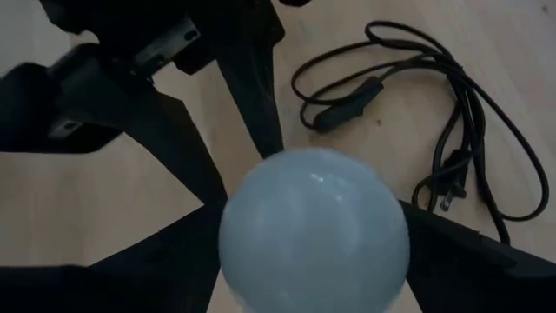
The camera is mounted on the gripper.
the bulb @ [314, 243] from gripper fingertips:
0.042 m.
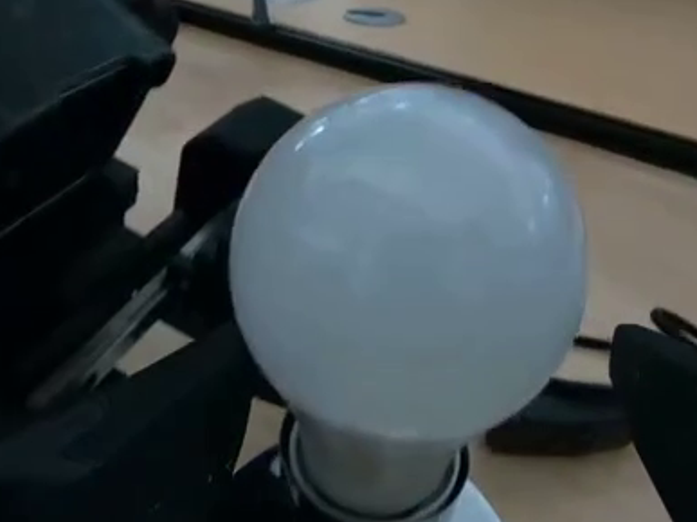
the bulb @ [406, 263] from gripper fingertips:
0.035 m.
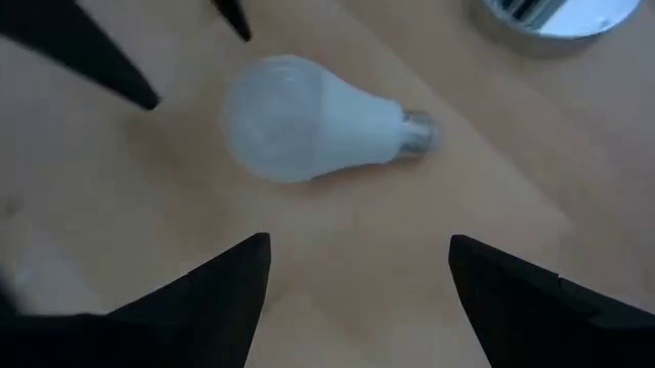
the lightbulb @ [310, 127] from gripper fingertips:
0.058 m.
